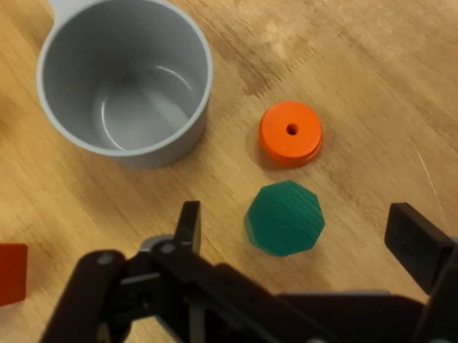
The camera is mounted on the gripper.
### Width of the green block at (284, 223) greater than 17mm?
yes

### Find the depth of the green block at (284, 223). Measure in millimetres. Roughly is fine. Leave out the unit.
175

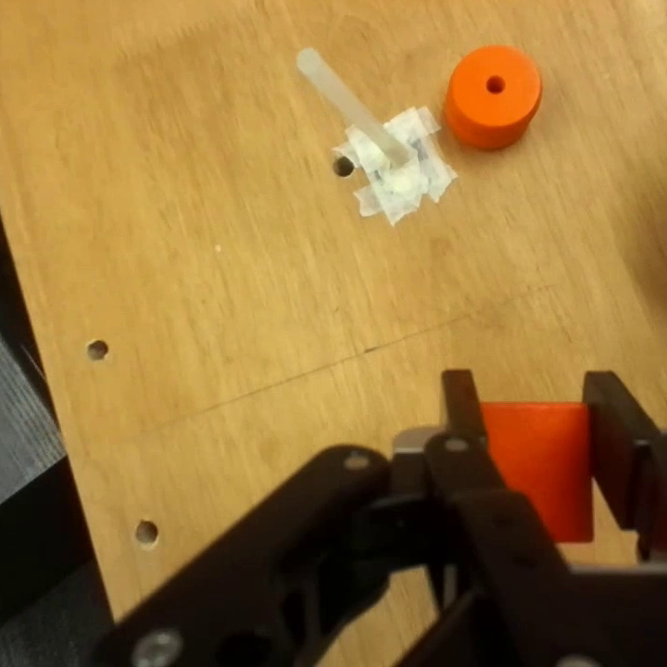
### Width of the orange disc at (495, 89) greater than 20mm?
yes

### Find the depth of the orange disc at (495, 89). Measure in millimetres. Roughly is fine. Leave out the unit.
277

